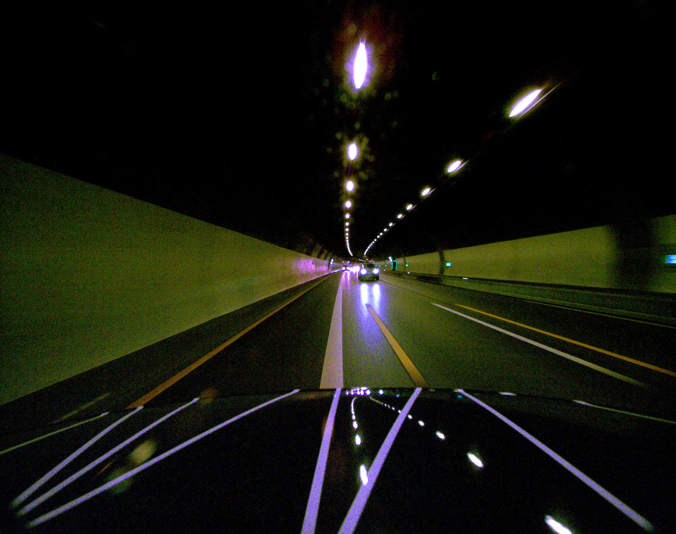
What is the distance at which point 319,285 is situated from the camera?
20945 millimetres

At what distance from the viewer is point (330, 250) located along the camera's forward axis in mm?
47292

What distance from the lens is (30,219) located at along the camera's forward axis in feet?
10.5

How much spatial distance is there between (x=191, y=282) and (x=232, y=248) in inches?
105

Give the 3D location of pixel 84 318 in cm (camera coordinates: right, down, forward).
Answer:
(-419, 81, 390)

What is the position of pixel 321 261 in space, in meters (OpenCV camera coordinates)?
(-3.20, -1.41, 42.74)

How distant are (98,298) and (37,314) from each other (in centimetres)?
86

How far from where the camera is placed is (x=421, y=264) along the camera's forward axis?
127 feet

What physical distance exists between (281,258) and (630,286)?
17715mm

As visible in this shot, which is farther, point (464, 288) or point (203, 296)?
point (464, 288)

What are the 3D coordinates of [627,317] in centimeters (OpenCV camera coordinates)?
(720, 119, 594)

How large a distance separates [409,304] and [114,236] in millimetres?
8896

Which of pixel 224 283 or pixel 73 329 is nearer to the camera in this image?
pixel 73 329

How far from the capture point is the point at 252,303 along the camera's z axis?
1072cm

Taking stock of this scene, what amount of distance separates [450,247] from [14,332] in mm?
29657

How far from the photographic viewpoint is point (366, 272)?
26.3 m

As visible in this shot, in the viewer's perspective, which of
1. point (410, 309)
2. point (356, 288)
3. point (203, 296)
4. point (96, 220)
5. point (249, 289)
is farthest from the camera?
point (356, 288)

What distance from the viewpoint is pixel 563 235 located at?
43.6 ft

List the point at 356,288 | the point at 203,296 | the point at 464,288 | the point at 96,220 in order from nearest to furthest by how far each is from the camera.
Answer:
the point at 96,220
the point at 203,296
the point at 464,288
the point at 356,288

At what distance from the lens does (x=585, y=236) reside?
12119mm

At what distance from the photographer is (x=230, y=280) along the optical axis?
29.8ft

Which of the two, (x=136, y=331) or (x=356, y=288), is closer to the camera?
(x=136, y=331)

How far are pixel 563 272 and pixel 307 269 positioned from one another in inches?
871
